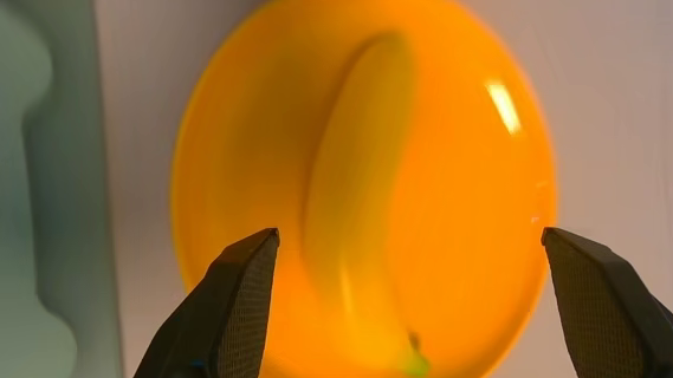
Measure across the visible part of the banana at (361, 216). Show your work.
True size: about 14.1 cm
Edge pixels: (354, 61), (369, 366)
Size in pixels = sqrt((369 - 354)^2 + (366 - 61)^2) = 305 px
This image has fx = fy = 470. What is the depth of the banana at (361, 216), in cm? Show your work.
Depth = focal length * true size / size in pixels = 470 * 14.1 / 305 = 21.7 cm
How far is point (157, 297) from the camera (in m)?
0.181
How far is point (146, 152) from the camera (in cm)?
17.8
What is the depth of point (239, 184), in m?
0.188
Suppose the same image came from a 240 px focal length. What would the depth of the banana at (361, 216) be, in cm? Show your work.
Depth = focal length * true size / size in pixels = 240 * 14.1 / 305 = 11.1 cm
